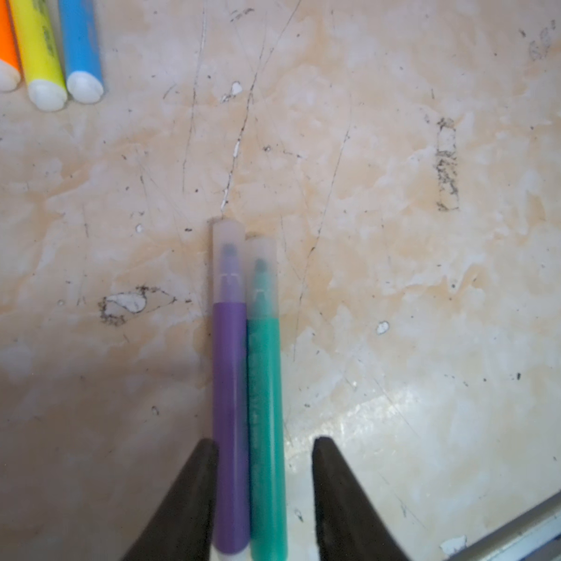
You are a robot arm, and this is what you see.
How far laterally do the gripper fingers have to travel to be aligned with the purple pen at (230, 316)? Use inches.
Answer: 0.5 inches left.
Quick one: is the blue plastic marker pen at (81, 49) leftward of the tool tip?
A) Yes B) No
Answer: A
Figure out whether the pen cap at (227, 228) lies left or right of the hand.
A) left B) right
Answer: A
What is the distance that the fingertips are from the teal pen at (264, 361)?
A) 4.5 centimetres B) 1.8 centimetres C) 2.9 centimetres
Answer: A
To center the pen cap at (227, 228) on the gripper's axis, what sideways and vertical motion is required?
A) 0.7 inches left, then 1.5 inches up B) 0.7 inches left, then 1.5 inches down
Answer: A
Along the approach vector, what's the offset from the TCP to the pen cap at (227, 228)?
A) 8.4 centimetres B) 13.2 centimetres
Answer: A
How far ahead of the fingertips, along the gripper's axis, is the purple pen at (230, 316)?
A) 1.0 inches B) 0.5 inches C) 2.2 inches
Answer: C
